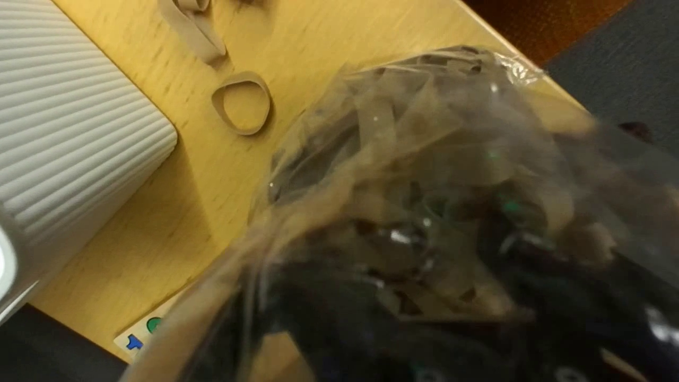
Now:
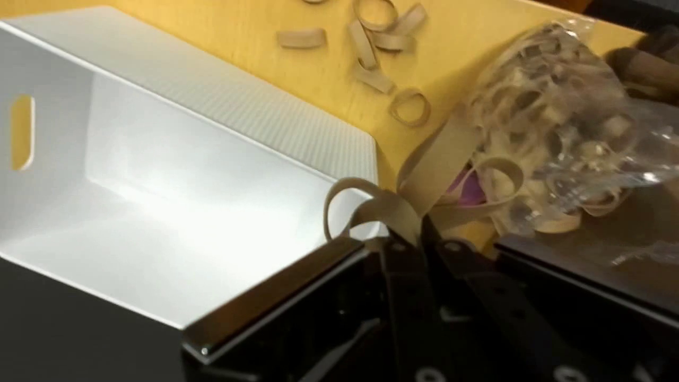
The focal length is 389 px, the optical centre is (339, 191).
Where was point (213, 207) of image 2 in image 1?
out of view
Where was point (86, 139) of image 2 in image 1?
out of view
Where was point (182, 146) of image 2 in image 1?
out of view
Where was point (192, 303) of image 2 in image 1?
out of view
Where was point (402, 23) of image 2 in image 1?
out of view
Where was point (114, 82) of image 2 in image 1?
out of view
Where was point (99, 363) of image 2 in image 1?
out of view
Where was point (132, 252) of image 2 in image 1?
out of view
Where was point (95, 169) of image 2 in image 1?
out of view
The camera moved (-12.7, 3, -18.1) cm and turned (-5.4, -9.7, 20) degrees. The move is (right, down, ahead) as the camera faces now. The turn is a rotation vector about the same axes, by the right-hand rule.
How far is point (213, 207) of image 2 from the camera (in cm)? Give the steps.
In image 1: out of view, so can't triangulate
Estimated depth: about 58.5 cm
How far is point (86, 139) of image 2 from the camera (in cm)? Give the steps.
In image 1: out of view, so can't triangulate
Estimated depth: about 53.3 cm
